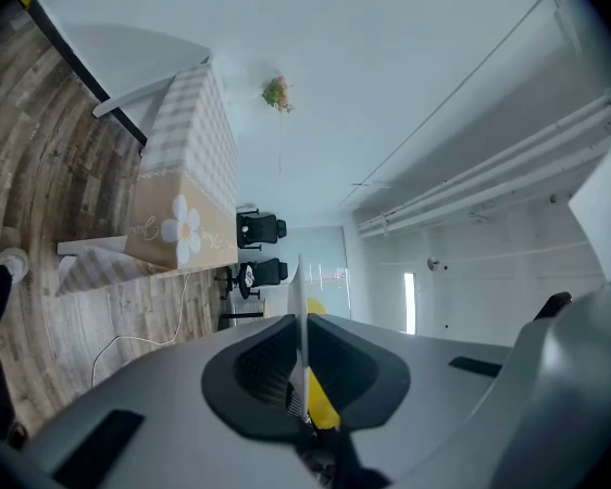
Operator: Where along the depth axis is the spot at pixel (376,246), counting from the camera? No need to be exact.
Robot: 3.4 m
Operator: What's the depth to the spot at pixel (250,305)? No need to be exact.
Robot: 2.9 m
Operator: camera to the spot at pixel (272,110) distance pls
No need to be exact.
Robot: 0.8 m
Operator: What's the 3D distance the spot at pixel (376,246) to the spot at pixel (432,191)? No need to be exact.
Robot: 2.0 m
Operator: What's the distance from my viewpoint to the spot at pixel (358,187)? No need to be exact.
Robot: 2.2 m
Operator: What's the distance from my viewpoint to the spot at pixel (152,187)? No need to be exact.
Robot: 0.3 m
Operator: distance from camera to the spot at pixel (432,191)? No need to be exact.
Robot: 1.6 m
